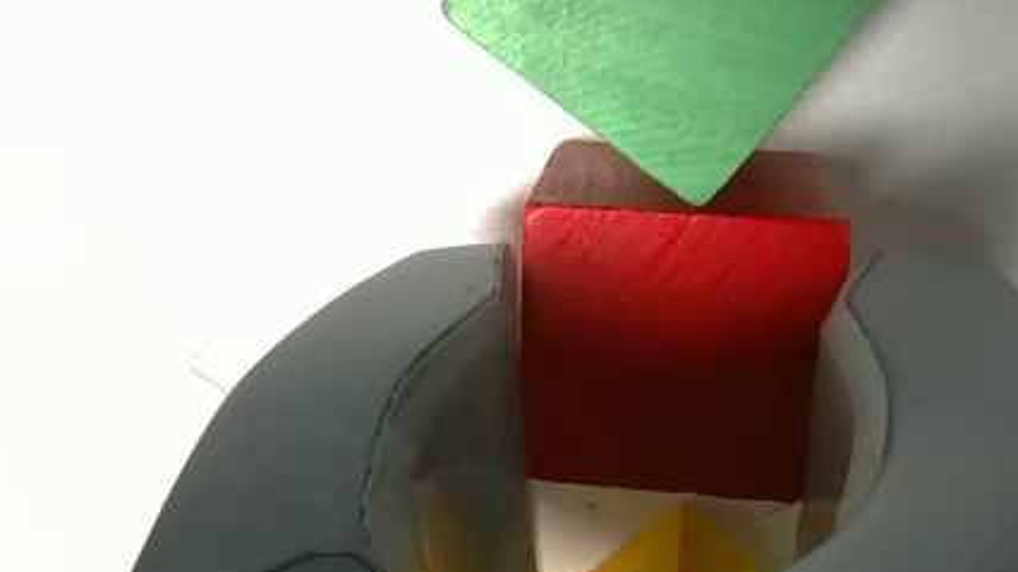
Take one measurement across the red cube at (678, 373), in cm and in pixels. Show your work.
True size ≈ 3.8 cm
Edge pixels: (672, 490), (688, 203)
Apparent size = √((688 − 672)² + (490 − 203)²) = 287 px
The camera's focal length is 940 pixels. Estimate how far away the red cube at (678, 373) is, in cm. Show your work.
Depth = focal length × true size ÷ apparent size = 940 × 3.8 ÷ 287 = 12.4 cm
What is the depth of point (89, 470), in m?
0.196
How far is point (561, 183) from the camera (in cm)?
12.4
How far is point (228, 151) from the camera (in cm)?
16.3
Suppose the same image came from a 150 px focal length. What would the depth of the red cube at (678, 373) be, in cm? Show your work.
Depth = focal length × true size ÷ apparent size = 150 × 3.8 ÷ 287 = 2.0 cm
